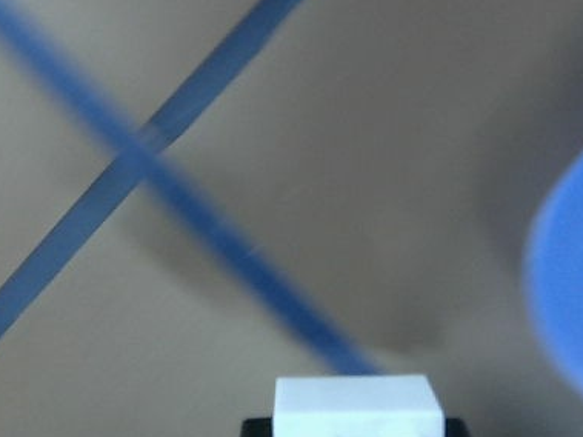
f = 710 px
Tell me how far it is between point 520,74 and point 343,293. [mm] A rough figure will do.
83
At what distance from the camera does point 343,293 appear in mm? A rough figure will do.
218
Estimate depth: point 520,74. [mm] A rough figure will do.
206
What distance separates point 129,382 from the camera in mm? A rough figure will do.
228
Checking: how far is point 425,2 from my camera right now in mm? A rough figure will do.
208
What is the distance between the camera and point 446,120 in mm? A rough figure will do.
210
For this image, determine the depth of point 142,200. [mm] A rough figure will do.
222
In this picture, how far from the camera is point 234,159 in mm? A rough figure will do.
218
